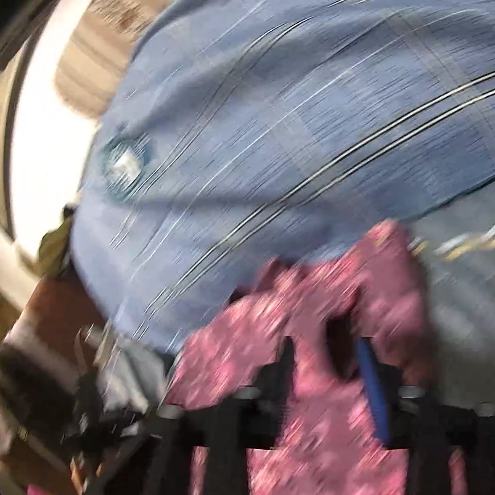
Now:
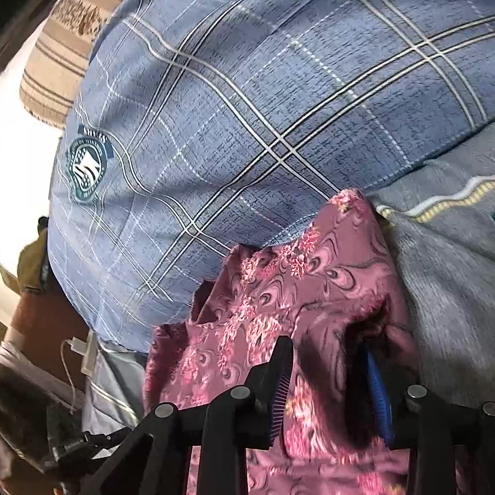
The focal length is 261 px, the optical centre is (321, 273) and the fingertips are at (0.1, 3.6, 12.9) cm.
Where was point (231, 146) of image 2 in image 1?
[279, 168]
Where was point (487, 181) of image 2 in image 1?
out of view
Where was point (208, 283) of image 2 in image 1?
[240, 290]
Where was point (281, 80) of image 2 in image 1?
[330, 111]
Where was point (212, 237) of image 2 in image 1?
[250, 249]
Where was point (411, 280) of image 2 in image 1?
[437, 312]
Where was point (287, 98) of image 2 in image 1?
[335, 129]
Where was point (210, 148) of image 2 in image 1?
[258, 167]
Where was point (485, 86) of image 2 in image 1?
out of view
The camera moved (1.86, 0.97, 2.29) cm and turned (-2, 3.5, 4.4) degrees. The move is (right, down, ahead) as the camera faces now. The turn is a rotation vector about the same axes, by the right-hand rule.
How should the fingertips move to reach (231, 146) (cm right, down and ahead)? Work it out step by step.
Match in image 1: (279, 168)
Lens distortion: too large to triangulate
Estimated depth: about 21.0 cm
Right of the camera: about -8.3 cm
Down from the camera: about -11.7 cm
From the fingertips = (right, down, depth) - fingertips = (-8.3, -11.7, 21.0) - (0.1, 3.6, 12.9) = (-8.4, -15.3, 8.1) cm
If I closed now, would that point be between the fingertips? no
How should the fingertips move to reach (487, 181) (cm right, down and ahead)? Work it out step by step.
Match in image 1: out of view, so can't triangulate
Estimated depth: about 13.6 cm
Right of the camera: about 10.7 cm
Down from the camera: about -6.0 cm
From the fingertips = (right, down, depth) - fingertips = (10.7, -6.0, 13.6) - (0.1, 3.6, 12.9) = (10.6, -9.6, 0.7) cm
If I closed now, would that point be between the fingertips? no
